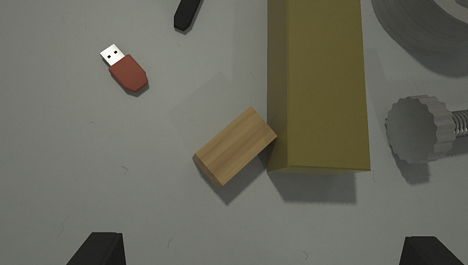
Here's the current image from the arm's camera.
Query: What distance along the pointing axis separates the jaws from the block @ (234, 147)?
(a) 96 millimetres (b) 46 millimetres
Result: (a) 96 millimetres
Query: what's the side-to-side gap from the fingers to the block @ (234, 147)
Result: Left 10 millimetres.
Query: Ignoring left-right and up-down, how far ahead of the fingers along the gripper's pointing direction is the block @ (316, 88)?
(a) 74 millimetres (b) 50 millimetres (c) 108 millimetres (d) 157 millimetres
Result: (c) 108 millimetres
